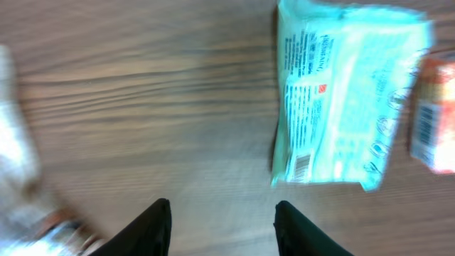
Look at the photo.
Compute the lateral displacement of the orange pack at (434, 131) from the center of the fingertips.
Right 5.1 in.
By how much, and which way, is the crinkled green-and-blue packet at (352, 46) off to the side of the gripper?
Right 2.5 in.
Would the hand remain short of the orange pack following a 0.92 in forward move along its axis? Answer yes or no.
Yes.
If we only count the gripper's forward direction, how far is the crinkled green-and-blue packet from the fingertips?
2.0 in.
In the robot's wrist image, does the tool tip move up or down to aim at the crinkled green-and-blue packet?
Up.
